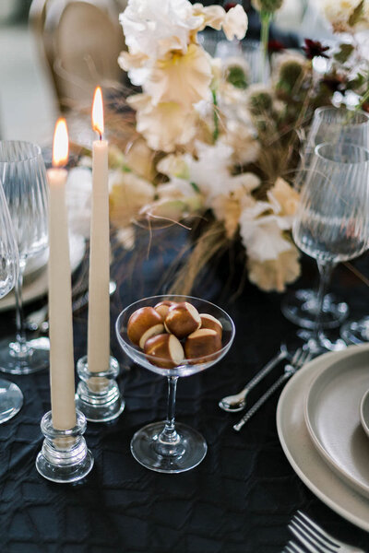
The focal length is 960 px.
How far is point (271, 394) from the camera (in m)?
0.923
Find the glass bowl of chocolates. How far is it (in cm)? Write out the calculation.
Position in the image: (172, 358)
Endpoints: (167, 472), (176, 297)
Size in pixels = √((176 − 167)² + (472 − 297)²) = 175 px
Real size ≈ 14.5 cm
Distance = focal length × real size ÷ size in pixels = 960 × 14.5 ÷ 175 = 79.5 cm
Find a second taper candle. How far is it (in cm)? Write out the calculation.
Position in the image: (99, 248)
Endpoints: (99, 88), (99, 370)
Size in pixels = 370 − 88 = 282 px
Real size ≈ 24.5 cm
Distance = focal length × real size ÷ size in pixels = 960 × 24.5 ÷ 282 = 83.4 cm
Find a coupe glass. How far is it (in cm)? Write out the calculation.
Position in the image: (169, 432)
Endpoints: (167, 471), (178, 296)
Size in pixels = √((178 − 167)² + (471 − 296)²) = 175 px
Real size ≈ 15.4 cm
Distance = focal length × real size ÷ size in pixels = 960 × 15.4 ÷ 175 = 84.5 cm
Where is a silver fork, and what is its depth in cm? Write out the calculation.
Position in the image: (287, 372)
Endpoints: (235, 429), (308, 350)
Size in pixels = √((308 − 235)² + (429 − 350)²) = 108 px
Real size ≈ 11.0 cm
Distance = focal length × real size ÷ size in pixels = 960 × 11.0 ÷ 108 = 97.8 cm
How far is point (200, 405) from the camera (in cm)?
90.7
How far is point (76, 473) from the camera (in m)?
0.807
